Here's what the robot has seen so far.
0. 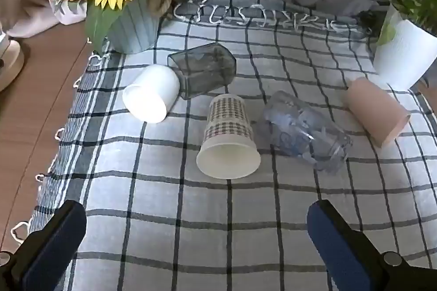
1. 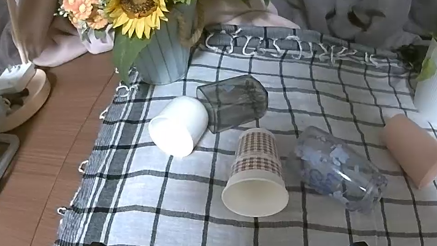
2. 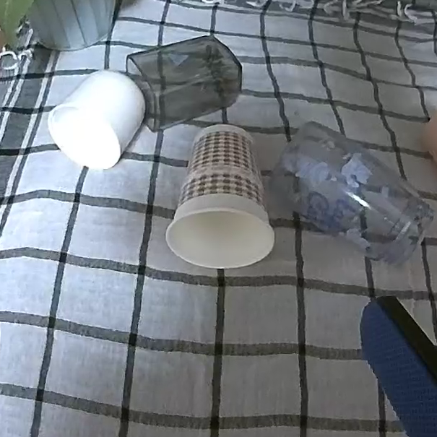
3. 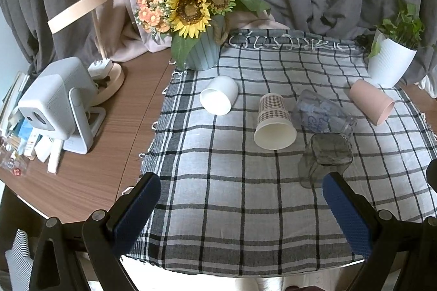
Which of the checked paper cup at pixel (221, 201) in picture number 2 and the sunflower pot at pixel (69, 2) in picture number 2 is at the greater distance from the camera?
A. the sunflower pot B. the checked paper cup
A
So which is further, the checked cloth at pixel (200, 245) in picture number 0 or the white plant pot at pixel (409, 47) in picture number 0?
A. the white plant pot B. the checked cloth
A
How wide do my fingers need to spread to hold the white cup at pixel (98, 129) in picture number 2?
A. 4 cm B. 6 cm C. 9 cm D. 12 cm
C
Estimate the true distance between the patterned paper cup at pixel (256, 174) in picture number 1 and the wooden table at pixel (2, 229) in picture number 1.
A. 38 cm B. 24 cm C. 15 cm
A
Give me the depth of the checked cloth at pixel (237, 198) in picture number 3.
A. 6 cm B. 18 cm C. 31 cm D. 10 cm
C
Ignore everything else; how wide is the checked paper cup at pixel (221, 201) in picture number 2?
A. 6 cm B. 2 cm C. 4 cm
A
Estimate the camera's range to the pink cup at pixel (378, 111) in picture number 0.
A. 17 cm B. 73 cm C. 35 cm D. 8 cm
C
